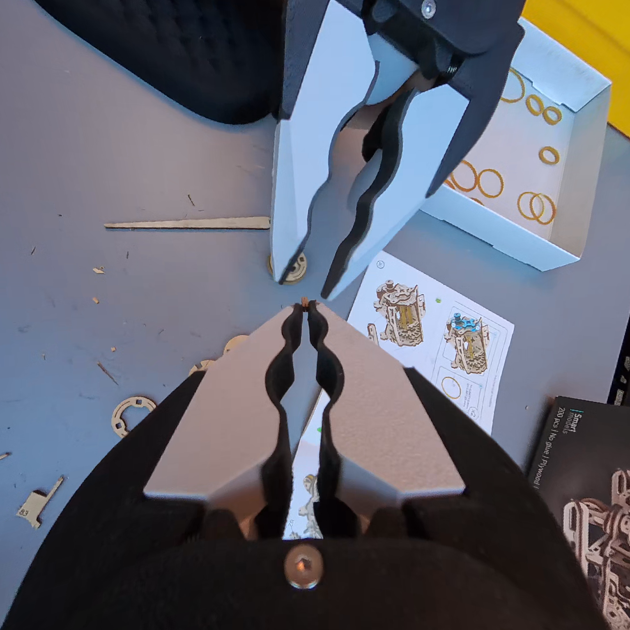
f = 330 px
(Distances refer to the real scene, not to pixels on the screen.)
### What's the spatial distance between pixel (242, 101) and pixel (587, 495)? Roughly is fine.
14 inches

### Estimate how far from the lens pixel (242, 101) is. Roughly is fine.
9 inches

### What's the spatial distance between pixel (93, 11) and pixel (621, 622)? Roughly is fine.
19 inches

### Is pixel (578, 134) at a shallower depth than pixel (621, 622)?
nope

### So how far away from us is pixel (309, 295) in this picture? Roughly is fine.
9 inches

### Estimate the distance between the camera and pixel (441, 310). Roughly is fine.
11 inches

